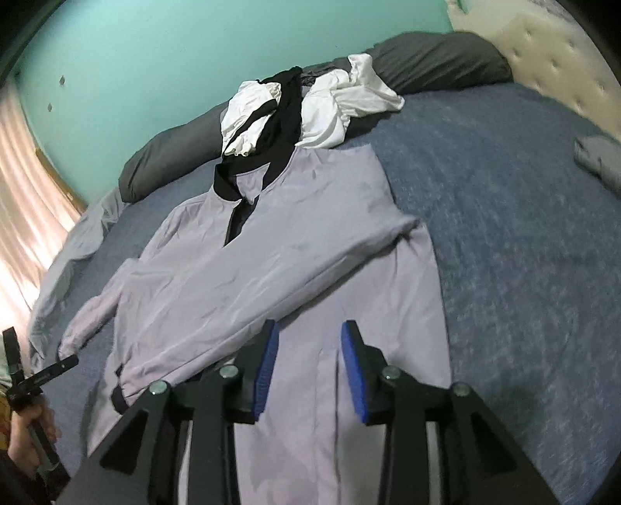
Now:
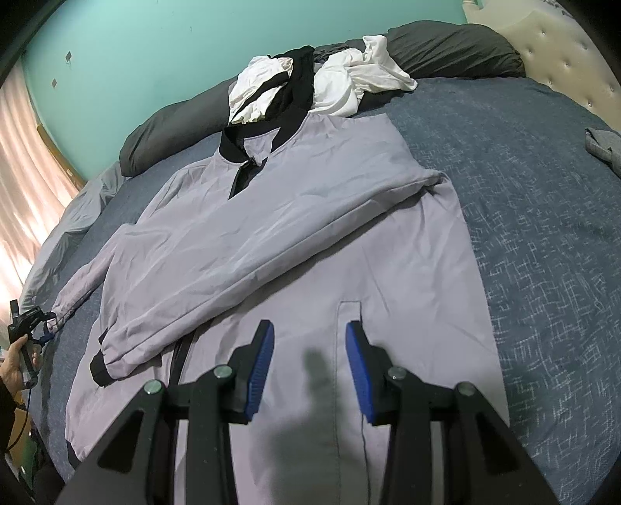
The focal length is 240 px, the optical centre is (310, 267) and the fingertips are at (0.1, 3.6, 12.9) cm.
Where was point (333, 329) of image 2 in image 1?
[313, 374]
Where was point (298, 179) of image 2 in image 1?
[285, 227]
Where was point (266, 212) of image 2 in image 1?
[257, 262]
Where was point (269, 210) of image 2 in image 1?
[260, 260]
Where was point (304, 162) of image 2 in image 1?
[291, 207]
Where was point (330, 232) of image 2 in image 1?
[312, 289]
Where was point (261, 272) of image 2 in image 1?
[254, 326]
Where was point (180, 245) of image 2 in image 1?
[182, 293]
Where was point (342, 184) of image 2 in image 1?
[323, 236]
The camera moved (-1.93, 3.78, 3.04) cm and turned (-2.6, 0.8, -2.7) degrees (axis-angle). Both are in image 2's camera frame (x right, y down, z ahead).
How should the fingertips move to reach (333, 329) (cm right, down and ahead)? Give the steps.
In image 1: (313, 374)
Lens distortion: too large to triangulate
Depth ~ 16.0 cm
Right of the camera ~ 1.6 cm
Down from the camera ~ 4.3 cm
Offset = (right, down, depth) - fingertips = (1.6, 4.3, 16.0) - (0.1, 3.6, 12.9) = (1.5, 0.7, 3.1) cm
Between the fingers? no
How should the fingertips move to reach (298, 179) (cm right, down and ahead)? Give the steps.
In image 1: (285, 227)
Lens distortion: too large to triangulate
Depth ~ 27.3 cm
Right of the camera ~ -1.4 cm
Down from the camera ~ -10.5 cm
Offset = (right, down, depth) - fingertips = (-1.4, -10.5, 27.3) - (0.1, 3.6, 12.9) = (-1.5, -14.1, 14.4) cm
Between the fingers? no
